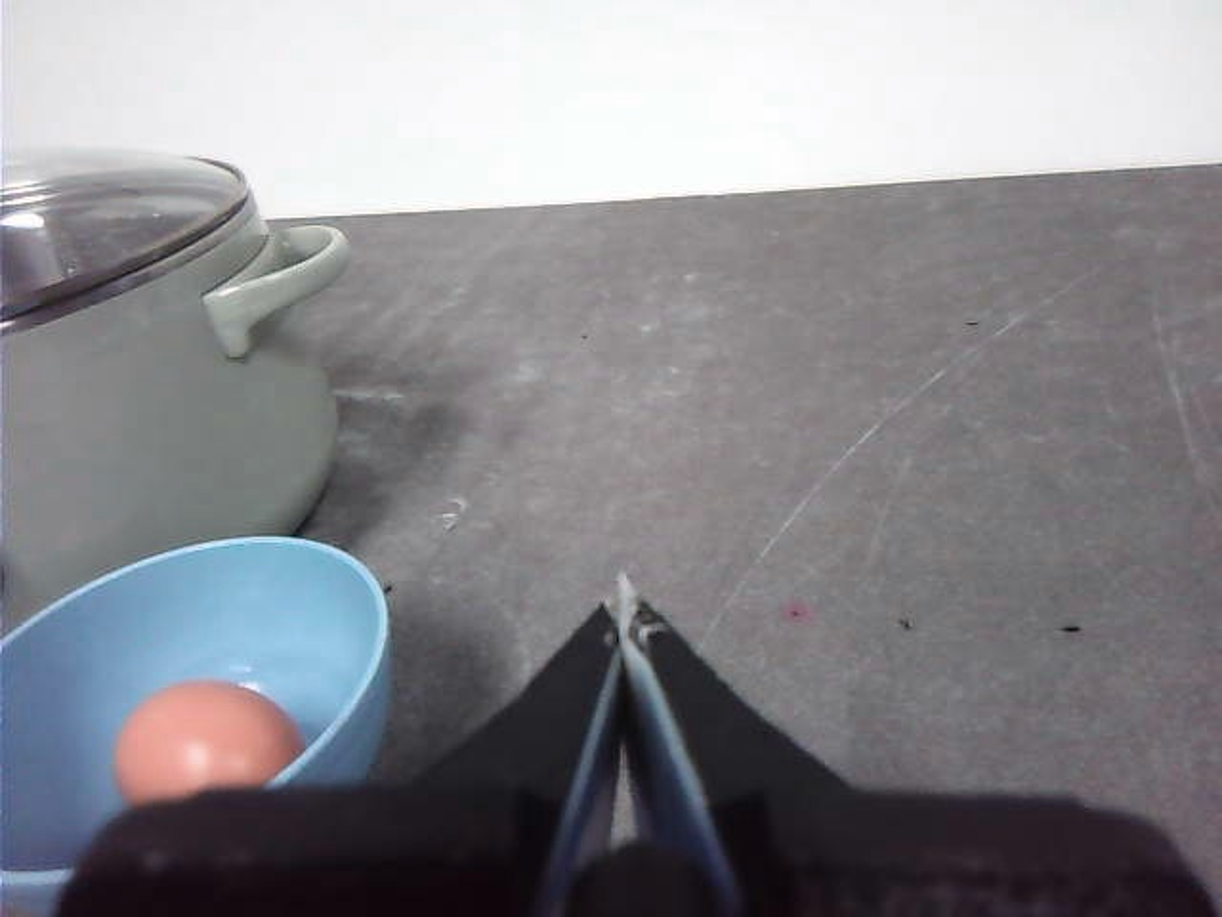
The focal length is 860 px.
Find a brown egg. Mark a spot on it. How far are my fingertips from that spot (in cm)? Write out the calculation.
Where the fingertips would meet: pixel (625, 622), depth ≈ 13.4 cm
Brown egg: pixel (207, 740), depth ≈ 23.6 cm
Ahead = object depth − fingertip depth = 23.6 − 13.4 = 10.2 cm
Right of the fingertips ≈ -11.4 cm
Down from the fingertips ≈ 5.2 cm
Distance = √(ahead² + right² + down²) = √(10.2² + (-11.4)² + 5.2²) = 16.2 cm
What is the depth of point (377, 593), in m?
0.255
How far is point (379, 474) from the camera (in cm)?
41.9
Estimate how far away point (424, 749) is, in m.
0.275
